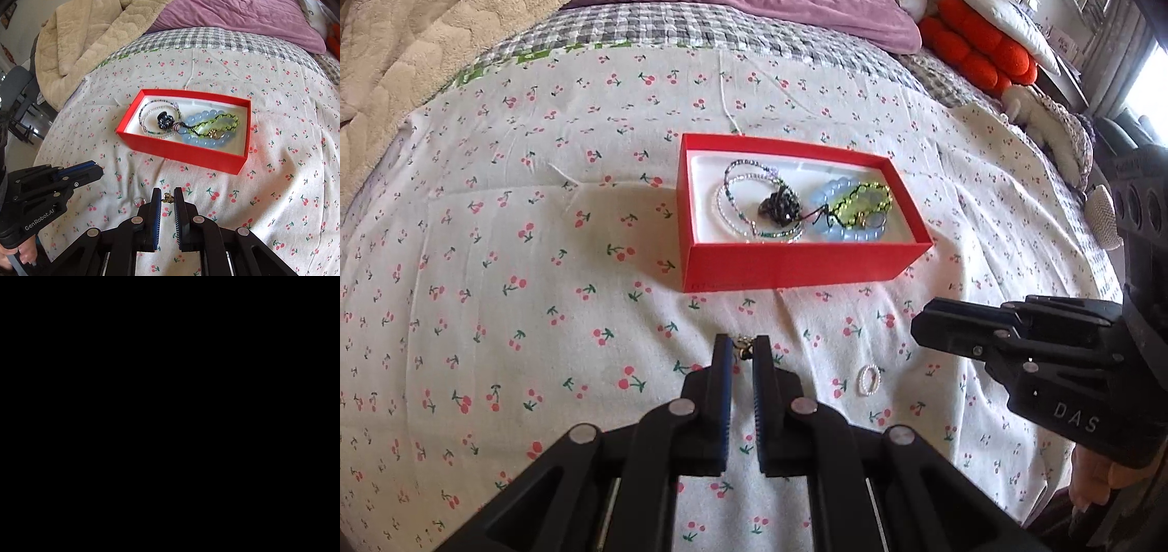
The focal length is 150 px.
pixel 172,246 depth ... 151 mm.
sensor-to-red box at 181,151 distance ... 182 mm.
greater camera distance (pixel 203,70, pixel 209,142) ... Pixel 203,70.
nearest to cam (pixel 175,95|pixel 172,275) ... Pixel 172,275.
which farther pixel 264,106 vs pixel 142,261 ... Pixel 264,106.
